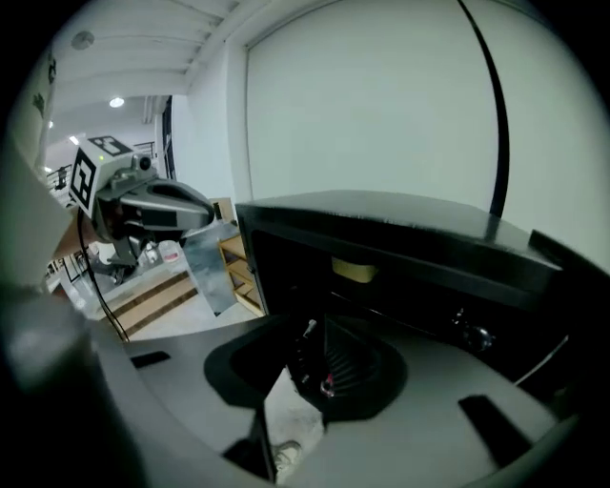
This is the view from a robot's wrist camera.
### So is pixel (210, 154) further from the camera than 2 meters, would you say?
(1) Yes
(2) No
2

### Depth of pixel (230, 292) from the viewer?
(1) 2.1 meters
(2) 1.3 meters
2

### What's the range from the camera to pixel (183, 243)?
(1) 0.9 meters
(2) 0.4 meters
1

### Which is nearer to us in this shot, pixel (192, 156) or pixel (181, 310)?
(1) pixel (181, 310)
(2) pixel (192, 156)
1

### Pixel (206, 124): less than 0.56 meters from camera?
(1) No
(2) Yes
1

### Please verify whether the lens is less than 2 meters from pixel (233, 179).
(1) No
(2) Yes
2

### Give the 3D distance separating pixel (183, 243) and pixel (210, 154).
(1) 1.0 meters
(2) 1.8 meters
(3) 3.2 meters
1

